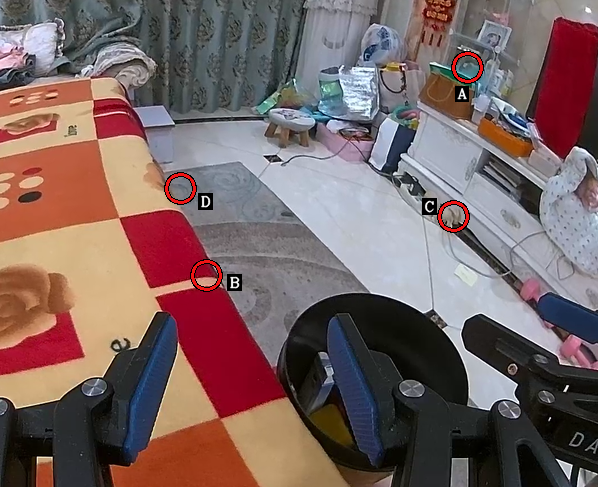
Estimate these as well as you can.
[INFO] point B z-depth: 0.34 metres.
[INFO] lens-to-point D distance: 1.34 metres.
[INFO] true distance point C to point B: 1.50 metres.
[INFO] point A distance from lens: 1.54 metres.
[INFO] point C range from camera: 1.57 metres.
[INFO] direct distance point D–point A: 1.59 metres.
